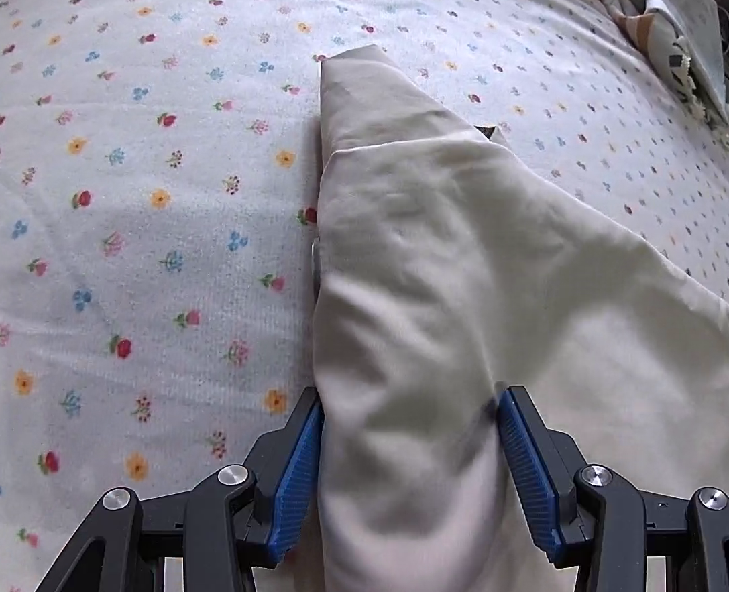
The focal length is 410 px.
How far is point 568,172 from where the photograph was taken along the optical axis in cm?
19.3

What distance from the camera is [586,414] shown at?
0.427 feet

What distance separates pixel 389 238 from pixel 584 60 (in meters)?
0.280

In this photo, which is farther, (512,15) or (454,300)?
(512,15)

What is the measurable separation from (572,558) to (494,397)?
0.059 m

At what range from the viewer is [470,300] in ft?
0.377

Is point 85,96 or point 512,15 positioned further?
point 512,15

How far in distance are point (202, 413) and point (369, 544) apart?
5.7cm

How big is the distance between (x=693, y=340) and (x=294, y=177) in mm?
182

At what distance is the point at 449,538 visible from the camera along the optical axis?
0.095 meters

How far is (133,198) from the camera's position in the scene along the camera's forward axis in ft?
0.386

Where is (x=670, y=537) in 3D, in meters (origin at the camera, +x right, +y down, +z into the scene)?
(0.059, 0.049, 0.054)

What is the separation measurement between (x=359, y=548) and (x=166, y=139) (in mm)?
141

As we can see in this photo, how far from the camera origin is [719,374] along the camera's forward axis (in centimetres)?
14.2

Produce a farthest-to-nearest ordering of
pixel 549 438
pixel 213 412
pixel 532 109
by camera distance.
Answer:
pixel 532 109, pixel 213 412, pixel 549 438

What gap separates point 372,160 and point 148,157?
78 millimetres

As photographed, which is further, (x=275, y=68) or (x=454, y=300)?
(x=275, y=68)

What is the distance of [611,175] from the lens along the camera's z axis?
0.684 feet

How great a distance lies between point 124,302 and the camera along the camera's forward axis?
4.25 inches

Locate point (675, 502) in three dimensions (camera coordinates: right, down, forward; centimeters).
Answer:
(6.4, 4.5, 6.1)

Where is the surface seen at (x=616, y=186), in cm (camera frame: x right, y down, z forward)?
(14.9, -6.6, 20.7)

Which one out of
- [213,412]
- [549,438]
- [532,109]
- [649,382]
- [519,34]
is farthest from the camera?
[519,34]

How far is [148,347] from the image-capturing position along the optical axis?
0.351 ft
